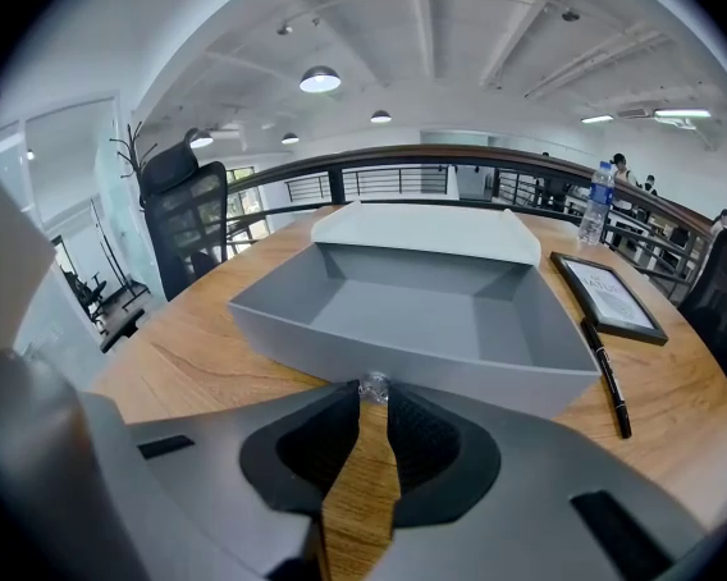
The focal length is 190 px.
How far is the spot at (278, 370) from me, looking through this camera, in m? 0.160 metres
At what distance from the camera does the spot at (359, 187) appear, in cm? 602.4 centimetres
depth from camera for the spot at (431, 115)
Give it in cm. 393.6 centimetres
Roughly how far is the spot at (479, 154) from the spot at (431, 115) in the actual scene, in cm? 554.0 centimetres
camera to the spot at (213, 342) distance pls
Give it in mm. 194 millimetres
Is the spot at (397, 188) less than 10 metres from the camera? yes
